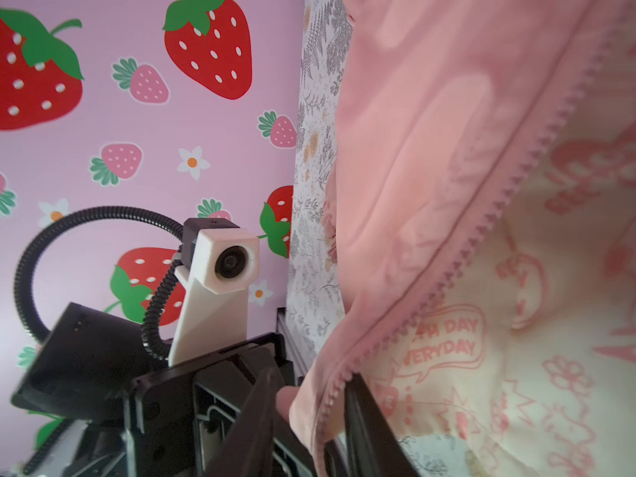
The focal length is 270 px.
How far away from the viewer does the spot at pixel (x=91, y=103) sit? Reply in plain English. It's about 47.4 cm away.
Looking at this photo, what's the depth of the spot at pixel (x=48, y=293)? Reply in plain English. 50.5 cm from the camera.
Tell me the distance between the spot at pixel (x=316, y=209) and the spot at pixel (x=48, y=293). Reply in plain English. Straight line: 54.5 cm.
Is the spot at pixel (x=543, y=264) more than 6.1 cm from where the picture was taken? Yes.
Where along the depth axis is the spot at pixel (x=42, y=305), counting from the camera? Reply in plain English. Looks like 50.4 cm.
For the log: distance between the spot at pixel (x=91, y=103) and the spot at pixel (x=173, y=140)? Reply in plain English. Close to 14.3 cm.
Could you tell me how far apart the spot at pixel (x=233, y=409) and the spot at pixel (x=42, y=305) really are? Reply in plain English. Straight line: 67.2 cm.
